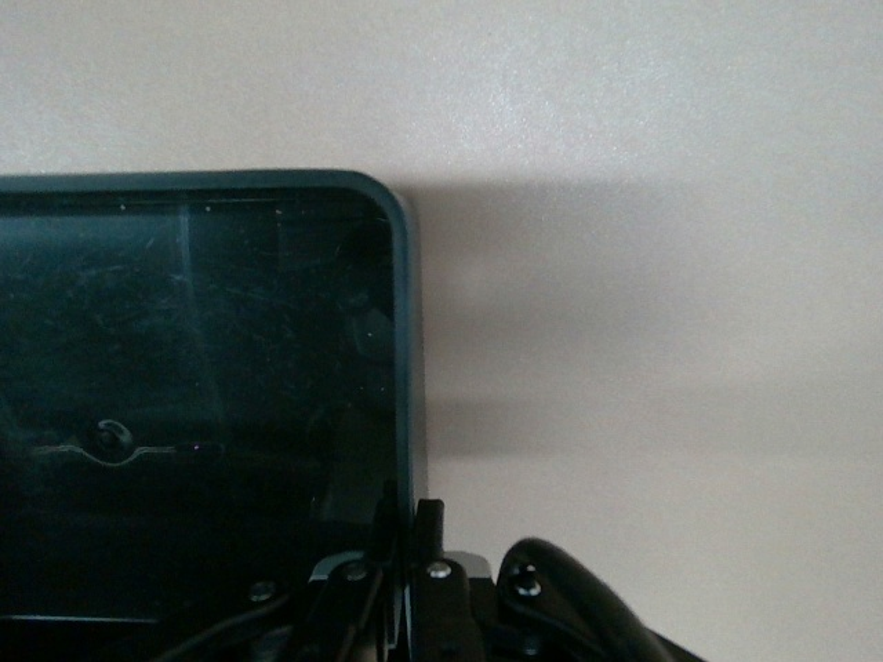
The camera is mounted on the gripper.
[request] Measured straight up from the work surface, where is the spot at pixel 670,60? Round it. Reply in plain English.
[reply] The spot at pixel 670,60 is 0 centimeters above the work surface.
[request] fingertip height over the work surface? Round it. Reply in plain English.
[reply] To bring its tips level with the work surface, the hand must descend 8 centimeters.
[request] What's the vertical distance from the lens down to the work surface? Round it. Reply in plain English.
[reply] The lens's height over the work surface is 22 centimeters.
